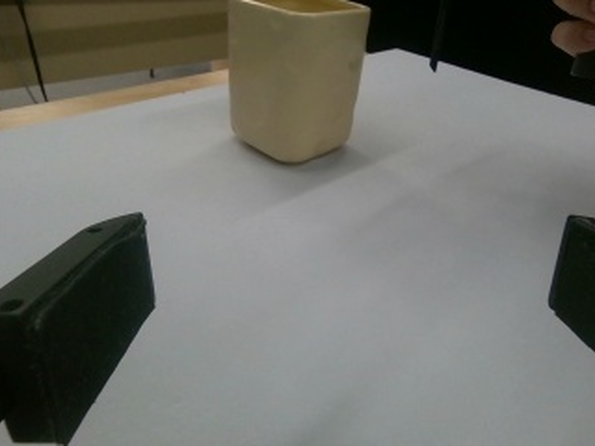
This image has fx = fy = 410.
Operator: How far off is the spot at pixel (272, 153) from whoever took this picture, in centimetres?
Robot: 31.3
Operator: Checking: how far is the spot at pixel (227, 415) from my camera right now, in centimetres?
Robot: 16.0
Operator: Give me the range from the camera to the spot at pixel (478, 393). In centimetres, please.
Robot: 17.4
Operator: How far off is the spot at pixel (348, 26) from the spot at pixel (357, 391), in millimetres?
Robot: 231
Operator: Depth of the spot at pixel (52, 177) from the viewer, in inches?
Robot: 11.2
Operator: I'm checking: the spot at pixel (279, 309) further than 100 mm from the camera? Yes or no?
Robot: yes
